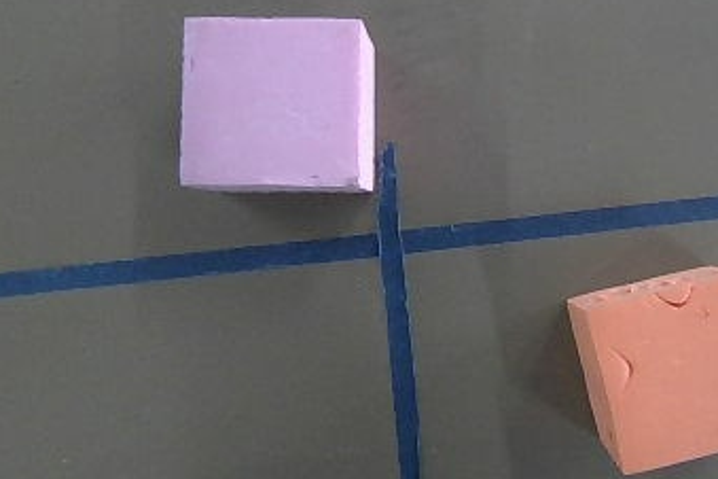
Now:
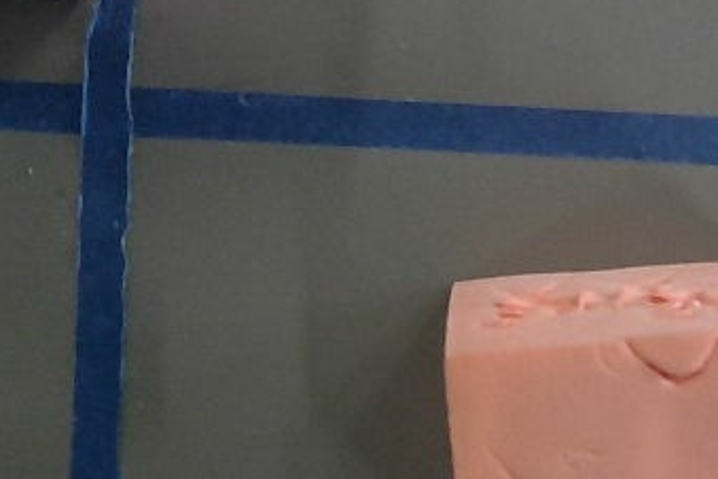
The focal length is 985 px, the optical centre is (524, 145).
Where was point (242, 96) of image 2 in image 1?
[452, 226]
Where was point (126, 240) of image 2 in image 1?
[408, 304]
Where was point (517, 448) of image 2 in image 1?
[619, 343]
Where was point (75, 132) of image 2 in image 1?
[376, 256]
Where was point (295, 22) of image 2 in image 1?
[472, 187]
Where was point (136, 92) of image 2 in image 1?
[403, 232]
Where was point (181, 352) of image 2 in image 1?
[441, 355]
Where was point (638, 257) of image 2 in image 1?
[652, 274]
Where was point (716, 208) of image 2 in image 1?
[685, 244]
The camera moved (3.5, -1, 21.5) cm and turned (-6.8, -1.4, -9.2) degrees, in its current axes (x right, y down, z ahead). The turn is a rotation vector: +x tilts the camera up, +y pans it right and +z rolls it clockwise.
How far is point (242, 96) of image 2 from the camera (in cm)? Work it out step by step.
In image 1: (452, 226)
Lens distortion: small
Without the rotation = (452, 226) rotated by (6.8, 1.4, 9.2) degrees = (474, 99)
Parallax in x = 474 - 242 = 232 px
Pixels from centre = 474 - 524 = -50 px
Depth = (focal length * move right - pixels from centre * move ahead) / parallax = (985 * 3.5 - (-50) * 21.5) / 232 = (3447.5 - (-1075)) / 232 = 4522.5 / 232 = 19.5 cm
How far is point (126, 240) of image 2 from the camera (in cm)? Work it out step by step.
In image 1: (408, 304)
Lens distortion: small
Without the rotation = (408, 304) rotated by (6.8, 1.4, 9.2) degrees = (419, 168)
Parallax in x = 419 - 126 = 293 px
Pixels from centre = 419 - 524 = -105 px
Depth = (focal length * move right - pixels from centre * move ahead) / parallax = (985 * 3.5 - (-105) * 21.5) / 293 = (3447.5 - (-2257.5)) / 293 = 5705 / 293 = 19.5 cm
